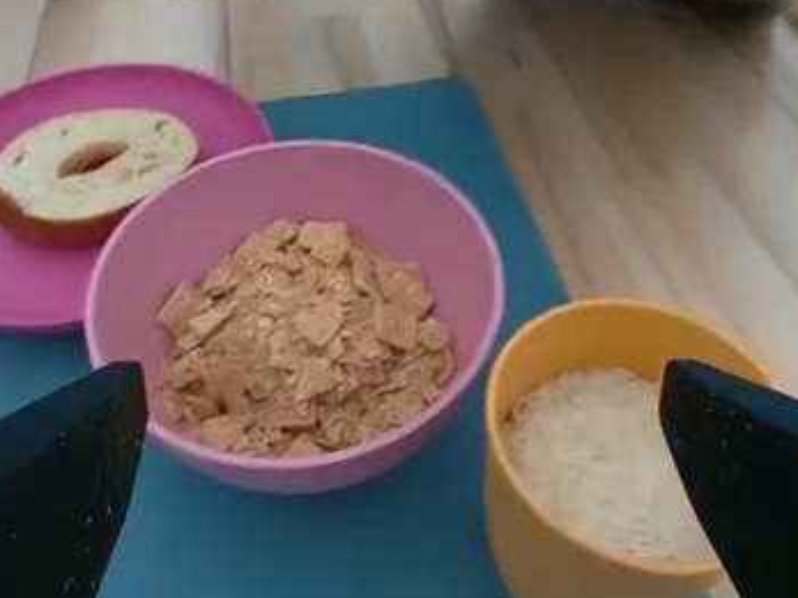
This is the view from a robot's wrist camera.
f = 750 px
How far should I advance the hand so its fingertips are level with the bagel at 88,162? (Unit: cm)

About 29.9 centimetres, forward only.

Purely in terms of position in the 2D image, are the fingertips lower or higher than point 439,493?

In the 2D image, the fingertips appear higher than point 439,493.

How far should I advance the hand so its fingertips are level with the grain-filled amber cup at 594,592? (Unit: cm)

About 5.3 centimetres, forward only.

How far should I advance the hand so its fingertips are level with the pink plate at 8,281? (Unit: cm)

About 23.9 centimetres, forward only.

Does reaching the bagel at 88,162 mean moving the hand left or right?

Left, as far as I can tell.

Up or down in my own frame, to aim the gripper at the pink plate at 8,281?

In the tool frame, pointing straight at the pink plate at 8,281 requires the gripper to move down.

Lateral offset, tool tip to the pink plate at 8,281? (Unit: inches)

I'd say 6.8 inches to the left.

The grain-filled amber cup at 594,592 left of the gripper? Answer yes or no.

no

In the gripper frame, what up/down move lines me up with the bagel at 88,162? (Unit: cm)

For the arm to point straight at the bagel at 88,162, its up/down shift in the end effector's frame is 3.5 centimetres down.

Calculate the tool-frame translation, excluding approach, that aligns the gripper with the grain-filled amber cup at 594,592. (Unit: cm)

It's 5.4 centimetres to the right and 9.1 centimetres down.

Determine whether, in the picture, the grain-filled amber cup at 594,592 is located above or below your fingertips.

In the picture, the grain-filled amber cup at 594,592 is below the fingertips.

